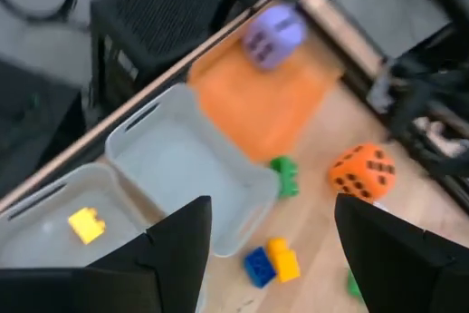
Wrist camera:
(1) If you stuck a marker halfway between the yellow plastic block located at (89, 227) and the purple die located at (277, 28), which side of the marker would the yellow plastic block located at (89, 227) be on, right or left?
Solution: left
(2) If this photo were printed on clear film and viewed from the front, would the purple die located at (277, 28) be on the right or left of the yellow plastic block located at (89, 227)?
Solution: right
